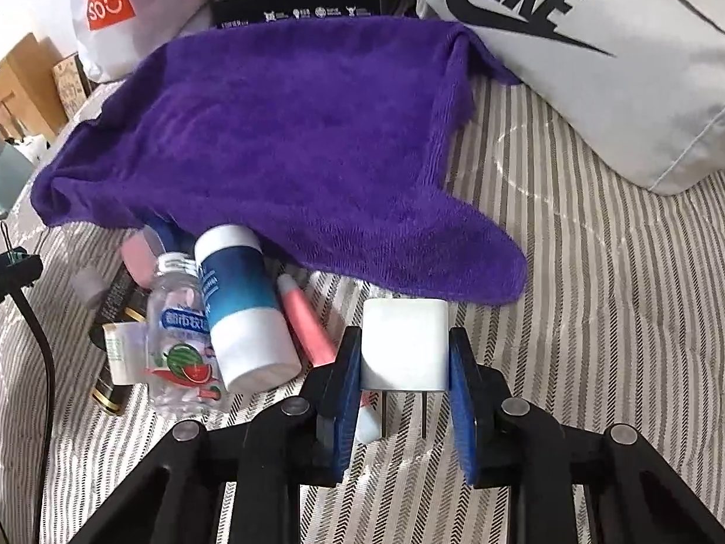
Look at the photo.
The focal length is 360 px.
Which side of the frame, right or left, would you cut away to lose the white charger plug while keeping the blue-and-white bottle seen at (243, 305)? Right
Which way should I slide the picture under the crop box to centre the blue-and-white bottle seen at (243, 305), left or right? Right
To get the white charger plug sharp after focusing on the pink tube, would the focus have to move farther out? No
